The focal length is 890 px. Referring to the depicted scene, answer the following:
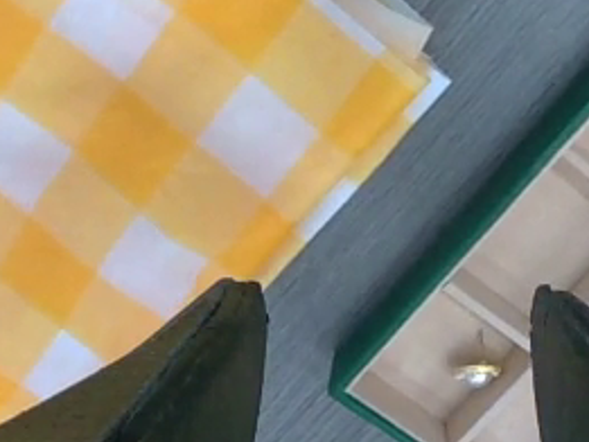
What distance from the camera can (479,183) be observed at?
261 millimetres

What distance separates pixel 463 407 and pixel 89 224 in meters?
0.128

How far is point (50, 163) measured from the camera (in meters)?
0.267

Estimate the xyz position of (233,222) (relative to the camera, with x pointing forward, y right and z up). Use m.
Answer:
(0.258, -0.017, 0.000)

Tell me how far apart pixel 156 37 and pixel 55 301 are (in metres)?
0.087

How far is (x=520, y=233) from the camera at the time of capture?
0.260 m

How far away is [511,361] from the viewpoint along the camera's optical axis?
0.893 ft

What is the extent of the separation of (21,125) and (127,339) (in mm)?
70

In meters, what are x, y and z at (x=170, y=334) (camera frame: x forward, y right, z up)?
(0.118, -0.016, -0.015)

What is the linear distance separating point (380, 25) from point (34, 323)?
140mm

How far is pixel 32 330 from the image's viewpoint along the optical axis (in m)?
0.285

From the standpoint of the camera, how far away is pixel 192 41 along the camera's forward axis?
249 mm

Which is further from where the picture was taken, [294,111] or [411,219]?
[411,219]

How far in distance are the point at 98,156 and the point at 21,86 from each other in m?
0.029

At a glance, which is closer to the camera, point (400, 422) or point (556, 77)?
point (556, 77)

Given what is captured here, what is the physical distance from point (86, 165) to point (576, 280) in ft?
0.488

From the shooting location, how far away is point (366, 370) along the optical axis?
28.0 cm

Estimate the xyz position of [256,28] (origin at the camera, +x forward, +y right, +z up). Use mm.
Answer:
(245, -10, 53)

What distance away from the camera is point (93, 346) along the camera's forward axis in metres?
0.282

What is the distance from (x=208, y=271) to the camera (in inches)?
10.44
